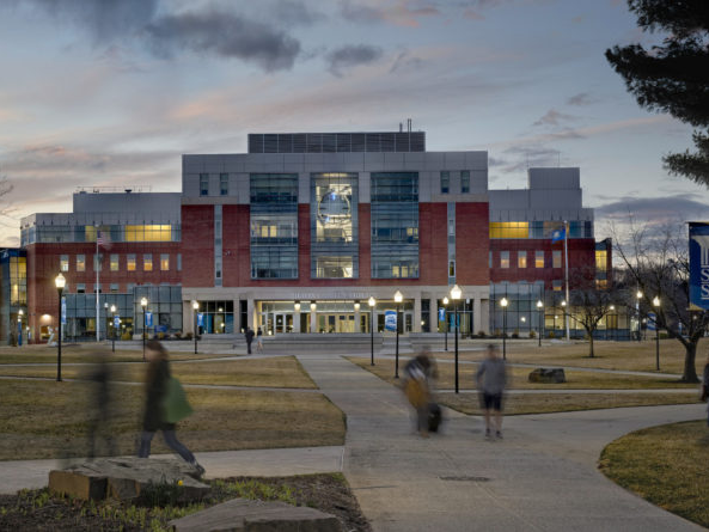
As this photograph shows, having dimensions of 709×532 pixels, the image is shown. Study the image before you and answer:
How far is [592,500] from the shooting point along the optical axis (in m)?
11.7

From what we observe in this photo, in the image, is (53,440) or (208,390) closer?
(53,440)

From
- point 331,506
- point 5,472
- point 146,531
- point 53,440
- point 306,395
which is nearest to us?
point 146,531

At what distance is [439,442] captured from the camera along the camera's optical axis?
1772 cm

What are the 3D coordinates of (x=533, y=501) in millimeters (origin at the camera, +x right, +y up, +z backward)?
(2386, -3139, -11511)

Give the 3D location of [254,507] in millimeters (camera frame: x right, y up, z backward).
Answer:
(-972, -2335, -8251)

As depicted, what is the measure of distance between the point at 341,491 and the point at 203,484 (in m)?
2.27

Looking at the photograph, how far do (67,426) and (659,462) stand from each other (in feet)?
42.5

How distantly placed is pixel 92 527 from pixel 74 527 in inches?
7.8

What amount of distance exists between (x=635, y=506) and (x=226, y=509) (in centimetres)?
590

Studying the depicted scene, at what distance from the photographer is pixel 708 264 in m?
15.2

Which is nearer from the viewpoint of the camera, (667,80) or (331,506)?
(331,506)

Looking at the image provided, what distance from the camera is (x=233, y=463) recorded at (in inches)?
561

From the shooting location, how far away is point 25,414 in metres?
22.2

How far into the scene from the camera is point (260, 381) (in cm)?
3722

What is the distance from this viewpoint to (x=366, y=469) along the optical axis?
13962 millimetres

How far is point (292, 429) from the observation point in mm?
19617

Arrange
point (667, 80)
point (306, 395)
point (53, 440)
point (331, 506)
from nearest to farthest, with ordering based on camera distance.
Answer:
point (331, 506) < point (53, 440) < point (667, 80) < point (306, 395)

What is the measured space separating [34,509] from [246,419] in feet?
41.1

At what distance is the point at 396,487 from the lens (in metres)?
12.4

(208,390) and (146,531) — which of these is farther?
(208,390)

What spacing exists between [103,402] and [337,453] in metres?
5.89

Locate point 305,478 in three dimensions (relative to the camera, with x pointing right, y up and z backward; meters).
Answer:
(-0.71, -3.09, -12.44)
